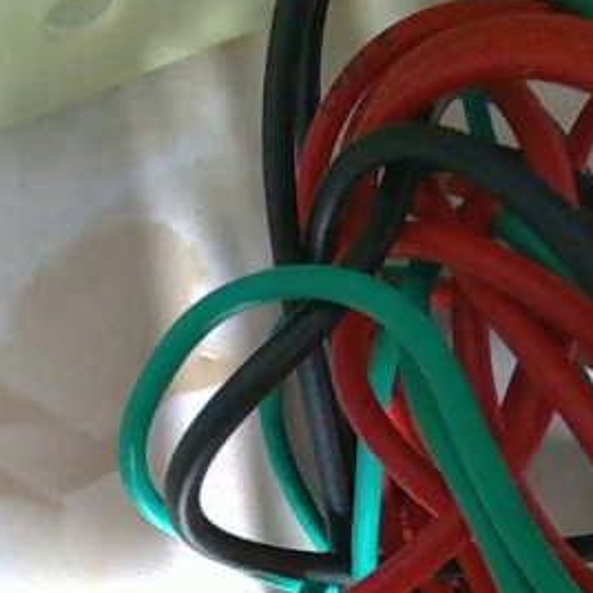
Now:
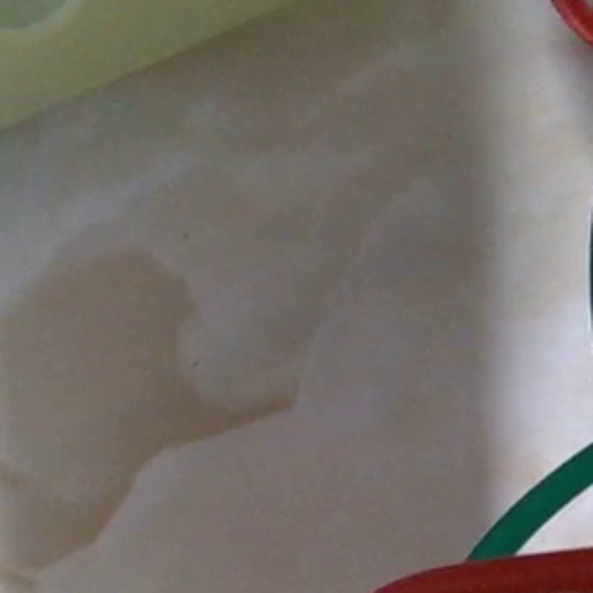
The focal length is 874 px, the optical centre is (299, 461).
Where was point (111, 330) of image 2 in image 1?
[134, 291]
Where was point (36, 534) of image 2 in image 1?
[65, 464]
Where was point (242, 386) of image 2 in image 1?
[246, 343]
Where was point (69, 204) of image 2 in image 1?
[100, 181]
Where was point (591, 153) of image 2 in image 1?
hidden
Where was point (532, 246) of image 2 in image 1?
hidden
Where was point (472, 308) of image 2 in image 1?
hidden
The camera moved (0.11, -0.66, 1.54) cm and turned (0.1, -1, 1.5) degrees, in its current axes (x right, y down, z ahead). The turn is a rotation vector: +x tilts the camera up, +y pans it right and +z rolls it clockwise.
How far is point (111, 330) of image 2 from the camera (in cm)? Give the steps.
Same point in image 1: (134, 291)
Lens distortion: small
Corrected for the turn = (134, 291) rotated by (-0.1, 1, -1.5) degrees = (145, 297)
Parallax in x = 145 - 111 = 34 px
Pixels from centre = 145 - 299 = -154 px
Depth = (focal length * move right - pixels from centre * move ahead) / parallax = (874 * 0.11 - (-154) * 1.54) / 34 = (96.14 - (-237.16)) / 34 = 333.3 / 34 = 9.8 cm
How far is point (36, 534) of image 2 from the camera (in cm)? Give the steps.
Same point in image 1: (65, 464)
Lens distortion: small
Corrected for the turn = (65, 464) rotated by (-0.1, 1, -1.5) degrees = (81, 471)
Parallax in y = 471 - 534 = -63 px
Pixels from centre = 471 - 461 = 10 px
Depth = (focal length * move down - pixels from centre * move ahead) / parallax = (874 * (-0.66) - 10 * 1.54) / (-63) = (-576.84 - 15.4) / (-63) = -592.24 / (-63) = 9.4 cm
